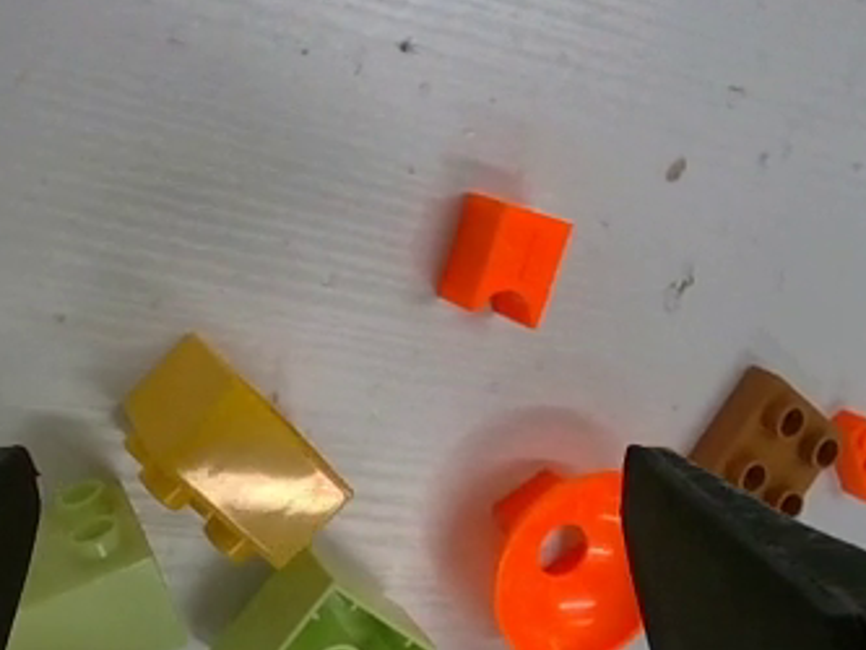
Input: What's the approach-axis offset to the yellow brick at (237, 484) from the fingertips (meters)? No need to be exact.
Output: 0.01 meters
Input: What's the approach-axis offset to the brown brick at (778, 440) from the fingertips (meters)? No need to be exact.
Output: 0.06 meters
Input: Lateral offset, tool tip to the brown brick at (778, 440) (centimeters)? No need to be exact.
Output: 11 centimeters to the right
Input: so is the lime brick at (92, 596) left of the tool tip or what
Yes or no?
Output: yes
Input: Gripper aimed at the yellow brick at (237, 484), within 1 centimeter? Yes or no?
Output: no
